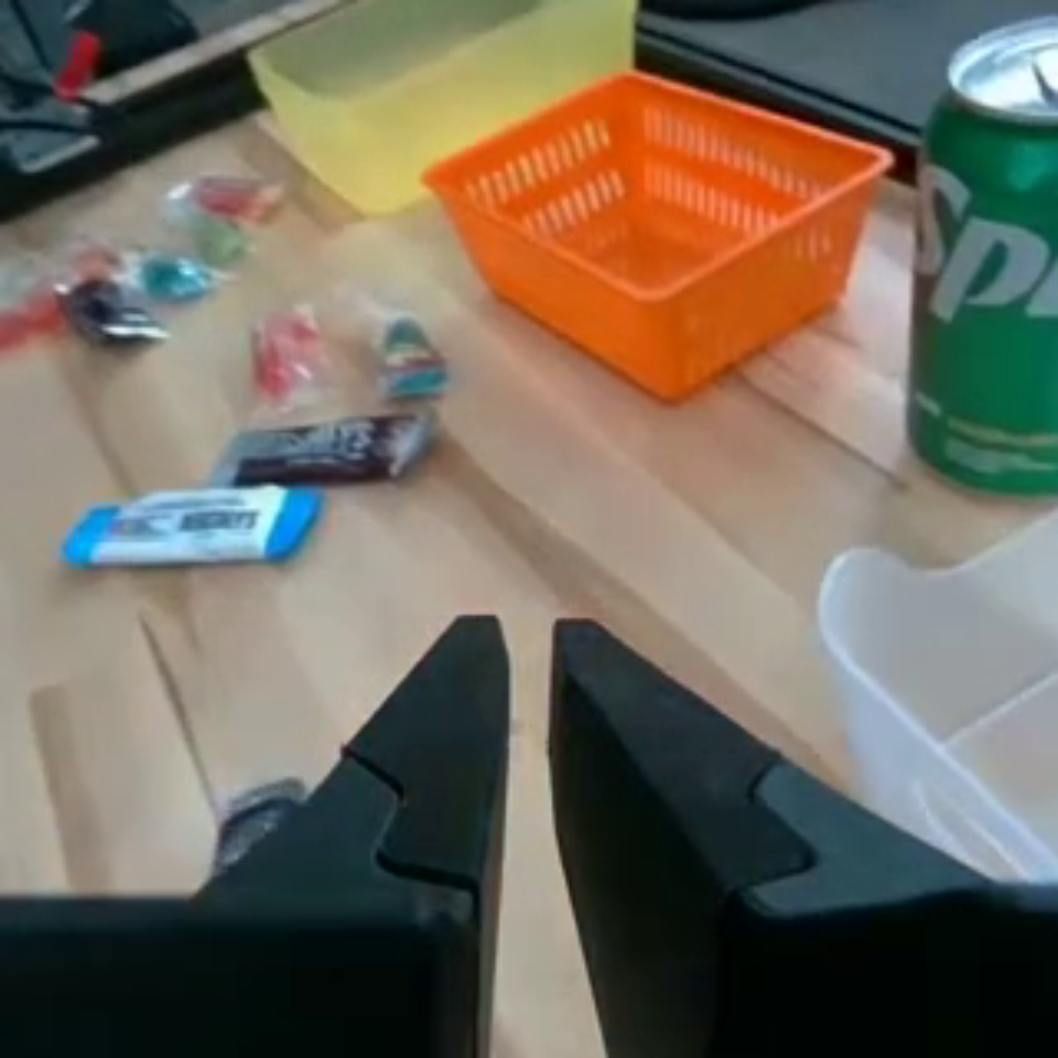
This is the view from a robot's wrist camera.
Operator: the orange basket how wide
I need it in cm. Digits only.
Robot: 16.2
